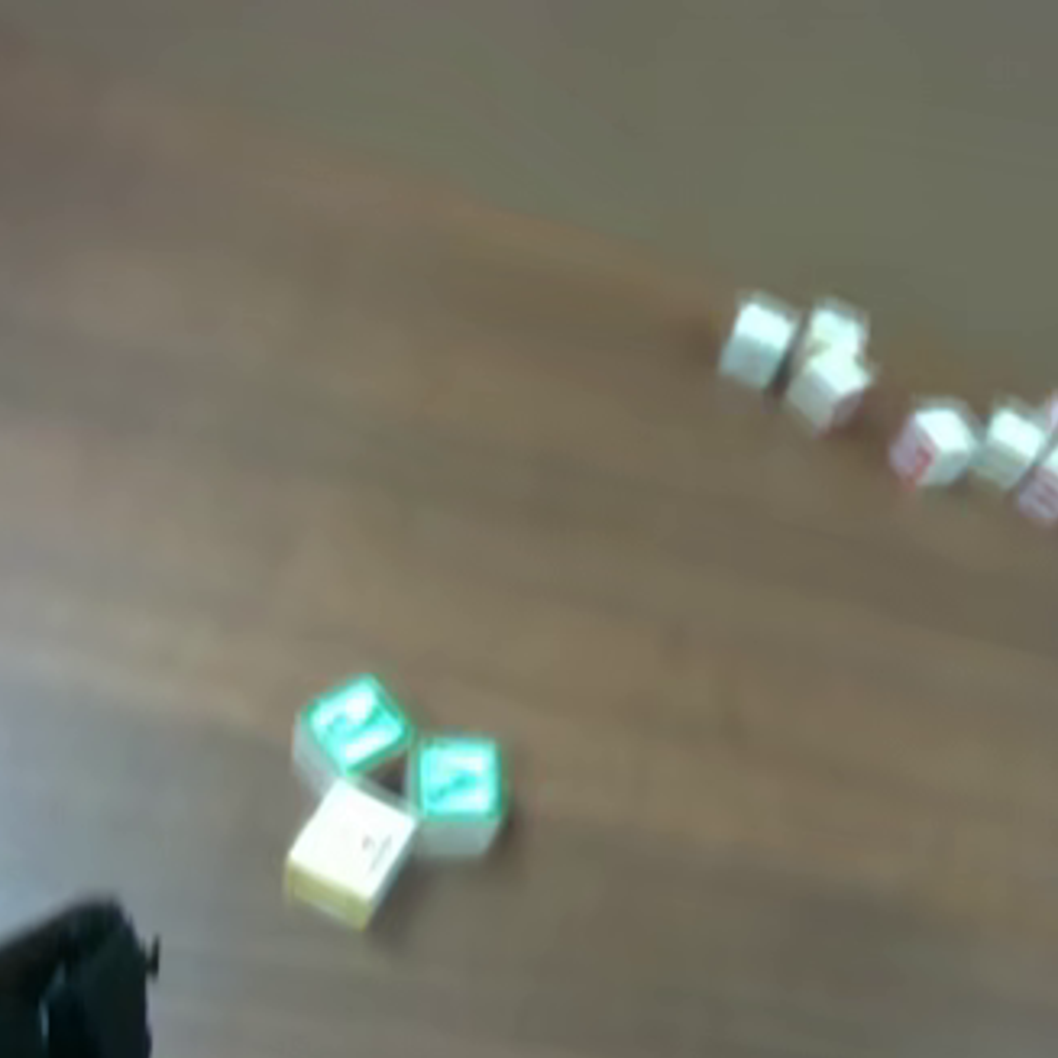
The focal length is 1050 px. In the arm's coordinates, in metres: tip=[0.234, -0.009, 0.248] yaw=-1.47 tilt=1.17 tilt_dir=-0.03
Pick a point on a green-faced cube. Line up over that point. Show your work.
Green-faced cube: pixel (457, 778)
Where the gripper would land: below the picture
Error right in the picture ~ 0.002 m
Error up in the picture ~ 0.141 m
Picture right, in the arm's axes = (cos(yaw), sin(yaw)) = (cos(-1.47), sin(-1.47)) = (0.101, -0.995)
Picture up, in the arm's axes = (-sin(yaw), cos(yaw)) = (0.995, 0.101)
Move = error right * picture right + error up * picture up = 0.002 * (0.101, -0.995) + 0.141 * (0.995, 0.101) = (0.140, 0.012) m
Target = tip + move = (0.234, -0.009) + (0.140, 0.012) = (0.374, 0.003) m
Distance to move = sqrt(0.140**2 + 0.012**2) = 0.141 m
Already lined up (within 0.02 m)? 0.141 >= 0.02, so no
